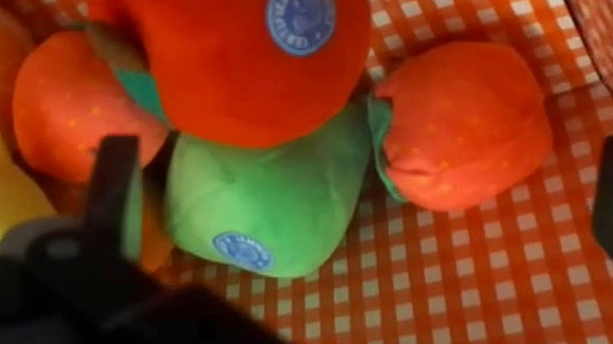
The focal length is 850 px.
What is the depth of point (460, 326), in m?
0.252
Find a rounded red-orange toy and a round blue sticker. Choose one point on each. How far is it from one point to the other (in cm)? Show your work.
Rounded red-orange toy: at (456, 106), depth ≈ 24.9 cm
Round blue sticker: at (303, 8), depth ≈ 21.1 cm
Gap across the image ≈ 5.7 cm
Depth gap = 24.9 - 21.1 = 3.8 cm
Total distance = sqrt(gap across the image^2 + depth gap^2) = sqrt(5.7^2 + 3.8^2) = 6.9 cm
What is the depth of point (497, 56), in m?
0.257
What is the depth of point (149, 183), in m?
0.285
